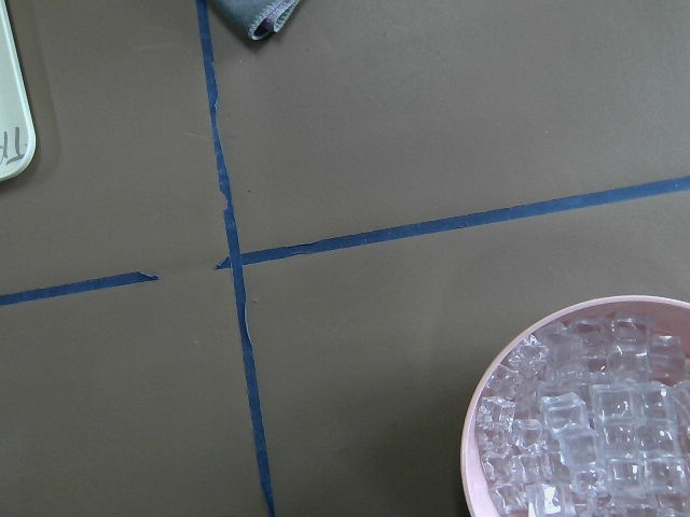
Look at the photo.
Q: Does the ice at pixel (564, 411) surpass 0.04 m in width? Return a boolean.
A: False
